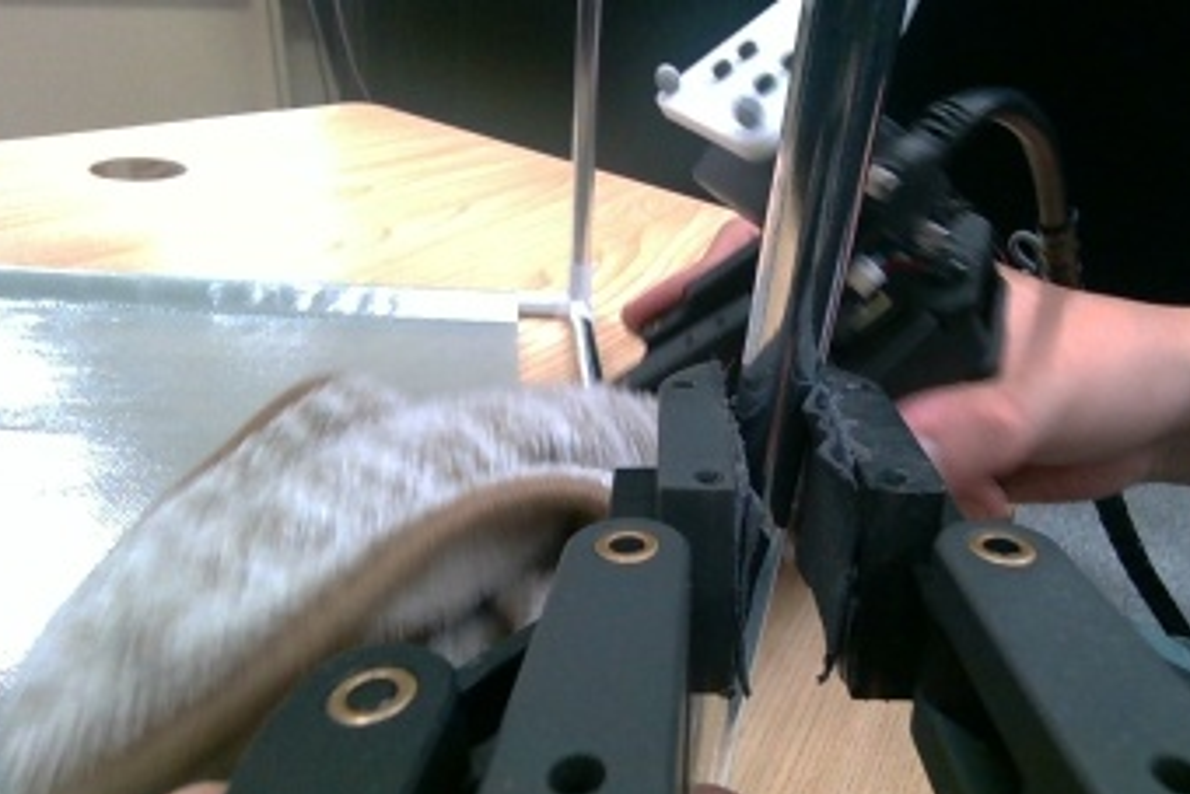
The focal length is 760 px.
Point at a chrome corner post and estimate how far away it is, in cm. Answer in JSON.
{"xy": [820, 208], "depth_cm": 9.2}
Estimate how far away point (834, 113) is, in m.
0.09
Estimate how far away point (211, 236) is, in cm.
38.4
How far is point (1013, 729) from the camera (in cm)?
5.8
